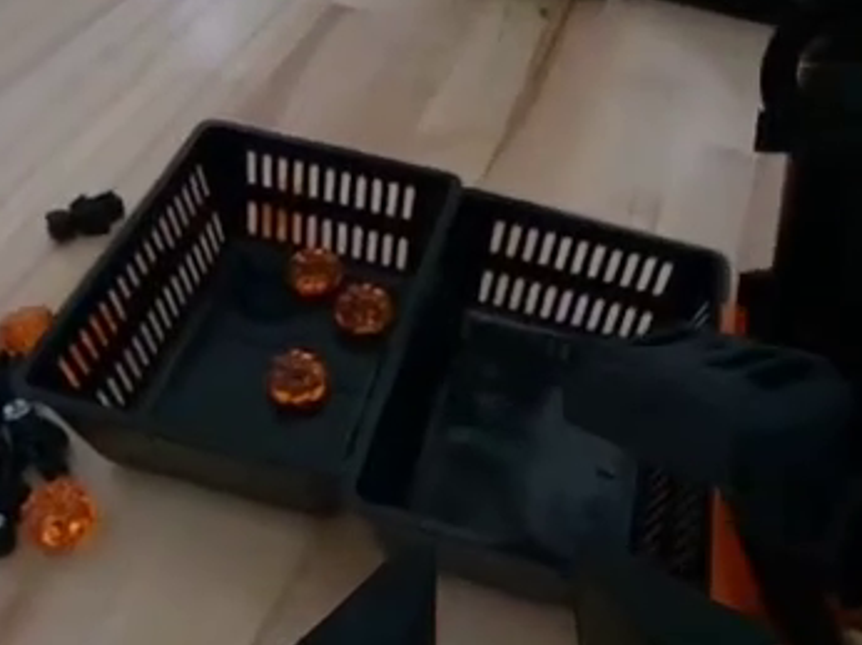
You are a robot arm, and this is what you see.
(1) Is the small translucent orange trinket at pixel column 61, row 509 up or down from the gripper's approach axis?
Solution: Move the gripper down.
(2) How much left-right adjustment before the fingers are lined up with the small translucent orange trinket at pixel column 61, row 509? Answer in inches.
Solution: Close to 5.6 inches to the left.
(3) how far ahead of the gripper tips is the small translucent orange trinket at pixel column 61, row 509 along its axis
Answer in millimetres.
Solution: 154 millimetres forward.
